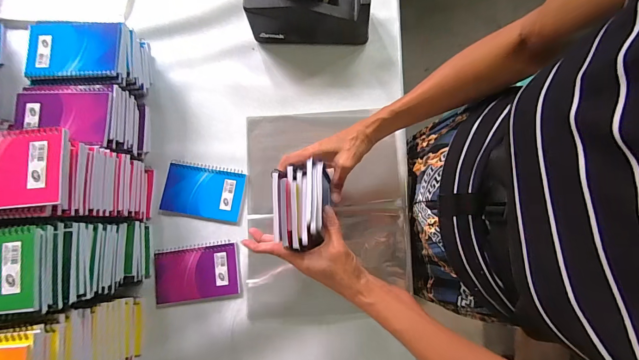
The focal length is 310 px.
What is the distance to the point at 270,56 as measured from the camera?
1.829 feet

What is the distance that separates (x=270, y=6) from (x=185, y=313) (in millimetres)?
501

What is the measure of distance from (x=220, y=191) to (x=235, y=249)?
9.9cm

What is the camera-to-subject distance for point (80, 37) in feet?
1.540

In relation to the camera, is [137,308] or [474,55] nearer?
[474,55]

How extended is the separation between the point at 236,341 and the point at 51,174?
1.096 ft

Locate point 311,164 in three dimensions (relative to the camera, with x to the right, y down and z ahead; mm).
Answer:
(-10, -20, 390)

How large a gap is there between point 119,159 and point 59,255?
0.517 feet

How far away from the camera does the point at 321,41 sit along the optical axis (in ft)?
1.807

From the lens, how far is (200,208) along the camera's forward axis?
20.26 inches

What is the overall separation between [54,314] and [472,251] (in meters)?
0.462

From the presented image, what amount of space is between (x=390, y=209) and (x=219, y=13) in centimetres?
47.1

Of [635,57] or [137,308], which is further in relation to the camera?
[137,308]

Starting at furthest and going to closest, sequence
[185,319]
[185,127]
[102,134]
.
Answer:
[185,127], [185,319], [102,134]

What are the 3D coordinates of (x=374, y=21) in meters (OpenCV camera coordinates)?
(0.102, -0.292, 0.568)

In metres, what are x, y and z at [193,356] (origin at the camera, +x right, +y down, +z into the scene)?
(-0.195, 0.273, 0.475)

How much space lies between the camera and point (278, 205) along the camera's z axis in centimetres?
36.8

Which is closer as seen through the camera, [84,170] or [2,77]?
[84,170]

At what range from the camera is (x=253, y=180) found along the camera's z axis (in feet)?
1.698

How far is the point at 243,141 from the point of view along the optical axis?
20.96 inches

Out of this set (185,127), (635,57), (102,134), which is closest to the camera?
(635,57)

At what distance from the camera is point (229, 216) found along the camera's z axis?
0.509 meters

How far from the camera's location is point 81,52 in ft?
1.513
